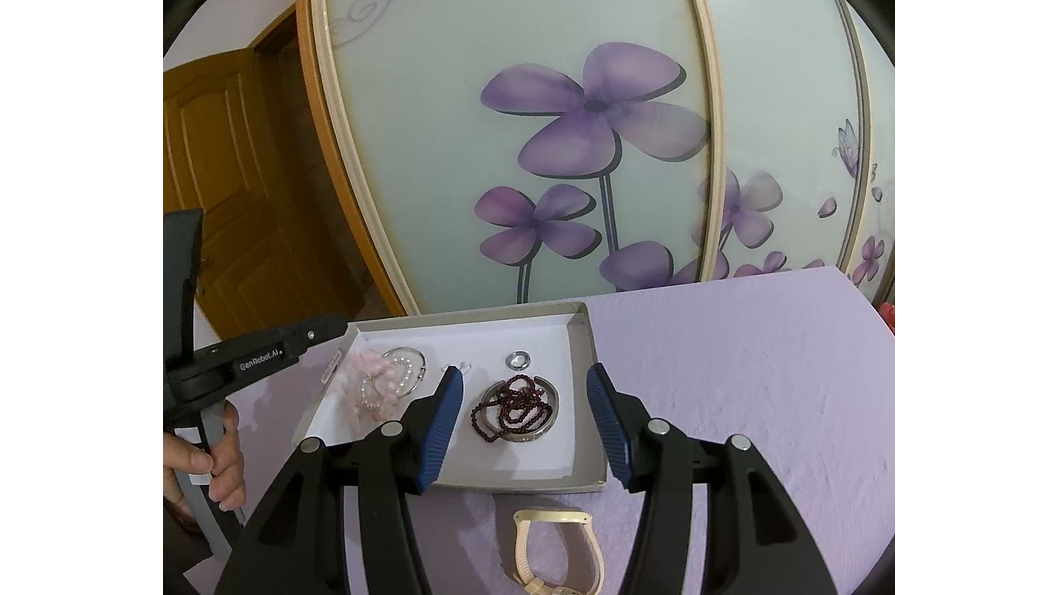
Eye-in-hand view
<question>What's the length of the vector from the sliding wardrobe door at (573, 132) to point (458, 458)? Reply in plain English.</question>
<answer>Roughly 57.0 centimeters.</answer>
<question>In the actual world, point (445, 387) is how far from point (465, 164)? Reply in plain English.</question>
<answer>roughly 55.9 centimeters</answer>
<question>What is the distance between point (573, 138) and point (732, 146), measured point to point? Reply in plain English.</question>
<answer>Roughly 40.4 centimeters in a straight line.</answer>
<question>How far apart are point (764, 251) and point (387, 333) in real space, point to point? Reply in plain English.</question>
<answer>~98.7 centimeters</answer>
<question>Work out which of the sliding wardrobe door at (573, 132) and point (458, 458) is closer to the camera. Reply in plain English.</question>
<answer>It looks like point (458, 458) is nearer.</answer>
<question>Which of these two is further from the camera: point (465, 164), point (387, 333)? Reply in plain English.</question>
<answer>Point (465, 164) is deeper.</answer>
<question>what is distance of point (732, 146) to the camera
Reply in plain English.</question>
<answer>The camera is 50.5 centimeters from point (732, 146).</answer>
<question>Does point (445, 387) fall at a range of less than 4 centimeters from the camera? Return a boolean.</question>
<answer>False</answer>
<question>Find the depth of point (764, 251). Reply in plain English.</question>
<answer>Its depth is about 67.5 centimeters.</answer>
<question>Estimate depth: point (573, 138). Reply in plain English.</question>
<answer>51.9 centimeters or so.</answer>
